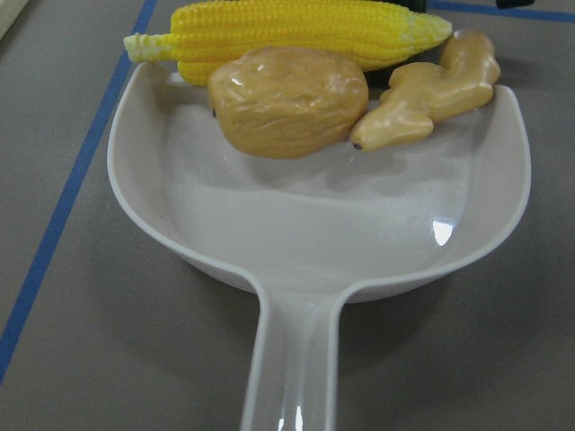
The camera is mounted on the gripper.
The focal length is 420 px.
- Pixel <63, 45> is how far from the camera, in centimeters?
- I'd say 31.3 cm.
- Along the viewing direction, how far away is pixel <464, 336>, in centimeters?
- It's 22.0 cm away.
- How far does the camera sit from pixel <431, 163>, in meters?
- 0.263 m, roughly.
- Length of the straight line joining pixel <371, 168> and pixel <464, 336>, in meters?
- I'd say 0.110 m.
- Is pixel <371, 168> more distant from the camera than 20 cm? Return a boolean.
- true
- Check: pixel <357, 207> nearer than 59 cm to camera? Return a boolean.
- true
